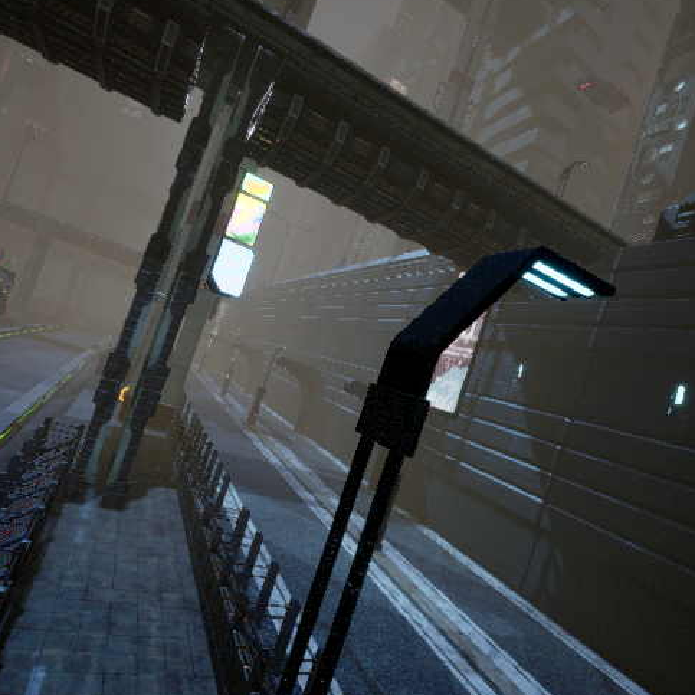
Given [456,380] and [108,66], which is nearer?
[108,66]

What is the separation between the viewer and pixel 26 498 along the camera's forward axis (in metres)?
9.02

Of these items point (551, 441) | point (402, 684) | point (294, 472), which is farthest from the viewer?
point (294, 472)

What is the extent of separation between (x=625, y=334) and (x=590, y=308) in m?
1.70

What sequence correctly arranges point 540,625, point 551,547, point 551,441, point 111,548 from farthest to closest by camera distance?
point 551,441 → point 551,547 → point 540,625 → point 111,548

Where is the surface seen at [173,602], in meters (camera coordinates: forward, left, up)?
(8.15, 3.17, -4.63)

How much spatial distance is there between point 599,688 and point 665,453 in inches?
234

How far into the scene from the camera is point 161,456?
16.6 m

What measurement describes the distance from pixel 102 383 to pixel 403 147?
32.8 feet

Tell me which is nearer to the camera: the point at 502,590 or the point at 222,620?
the point at 222,620

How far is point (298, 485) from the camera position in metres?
19.0

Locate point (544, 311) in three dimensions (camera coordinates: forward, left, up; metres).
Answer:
(17.64, -7.40, 1.34)

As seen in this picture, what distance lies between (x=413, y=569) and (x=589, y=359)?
29.2ft

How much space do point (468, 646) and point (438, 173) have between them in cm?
1223

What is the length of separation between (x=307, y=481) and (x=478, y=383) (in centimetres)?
857

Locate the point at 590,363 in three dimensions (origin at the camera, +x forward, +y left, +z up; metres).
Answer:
(15.51, -8.02, -0.54)

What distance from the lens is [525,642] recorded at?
11530 mm

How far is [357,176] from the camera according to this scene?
43.2 ft

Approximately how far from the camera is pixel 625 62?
146 ft

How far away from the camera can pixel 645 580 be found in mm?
11820

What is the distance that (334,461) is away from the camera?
27.3 meters

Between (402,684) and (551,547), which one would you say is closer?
(402,684)

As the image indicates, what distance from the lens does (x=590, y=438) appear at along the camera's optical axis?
14372 mm
